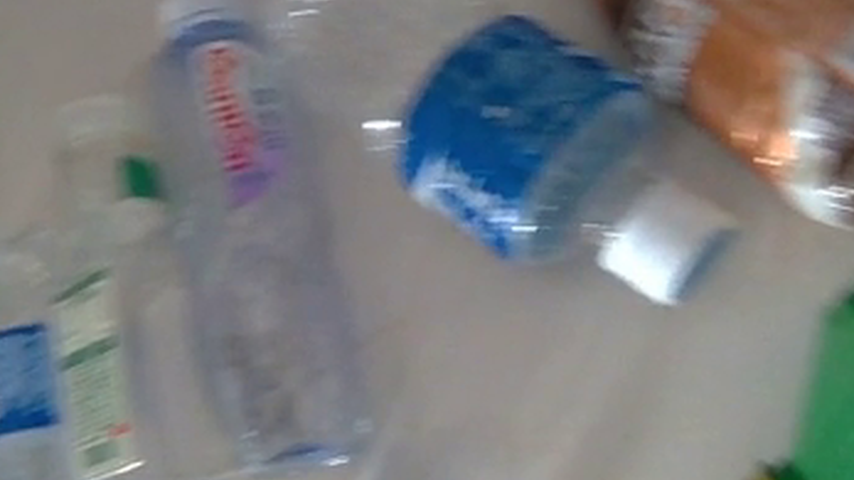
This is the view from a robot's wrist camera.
Is the white cap near (670, 237) narrow enough to fit between gripper fingers that open to 10 millimeters? (Y/N)
=> N.
Is it left or right that the white cap near (670, 237) needs to move in order to be horizontally centred in the image?
=> left
